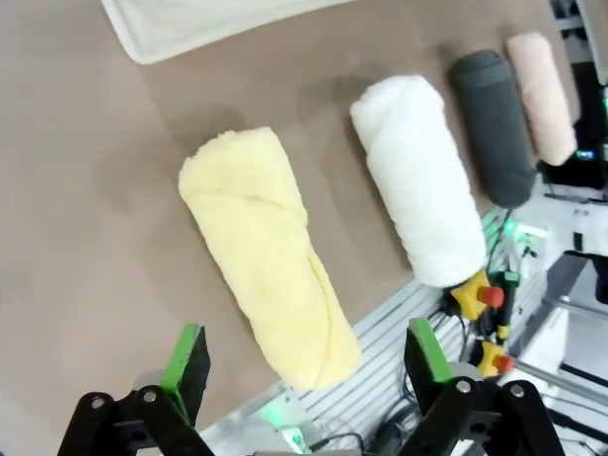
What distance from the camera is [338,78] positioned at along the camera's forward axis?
329 millimetres

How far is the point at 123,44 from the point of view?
231 mm

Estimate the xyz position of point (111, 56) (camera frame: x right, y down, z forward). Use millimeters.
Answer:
(-151, -135, 230)

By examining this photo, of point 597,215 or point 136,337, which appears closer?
point 136,337

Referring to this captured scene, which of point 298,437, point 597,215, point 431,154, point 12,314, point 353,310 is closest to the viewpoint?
point 12,314

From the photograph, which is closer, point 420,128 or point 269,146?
point 269,146

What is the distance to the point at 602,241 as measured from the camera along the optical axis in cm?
56.7

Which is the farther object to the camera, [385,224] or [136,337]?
[385,224]

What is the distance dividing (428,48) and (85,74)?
0.373 metres

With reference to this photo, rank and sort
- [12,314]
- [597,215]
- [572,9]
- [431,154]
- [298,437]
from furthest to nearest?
[572,9], [597,215], [298,437], [431,154], [12,314]

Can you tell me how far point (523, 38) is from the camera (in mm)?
426

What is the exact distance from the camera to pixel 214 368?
30.4cm

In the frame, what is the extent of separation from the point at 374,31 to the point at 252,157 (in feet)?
0.764

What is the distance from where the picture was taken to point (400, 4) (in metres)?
0.357

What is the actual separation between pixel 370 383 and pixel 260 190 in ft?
1.636

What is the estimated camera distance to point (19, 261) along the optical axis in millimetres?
214

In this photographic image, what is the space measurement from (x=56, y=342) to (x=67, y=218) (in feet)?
0.340

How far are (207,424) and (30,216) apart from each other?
0.249 metres

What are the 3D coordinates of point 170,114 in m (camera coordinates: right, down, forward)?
(-0.106, -0.090, 0.261)

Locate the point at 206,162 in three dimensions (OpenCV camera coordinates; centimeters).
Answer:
(-6.2, -4.2, 22.2)

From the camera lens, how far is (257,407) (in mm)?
486

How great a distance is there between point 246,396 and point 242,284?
5.81 inches

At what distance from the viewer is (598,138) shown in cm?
117.0
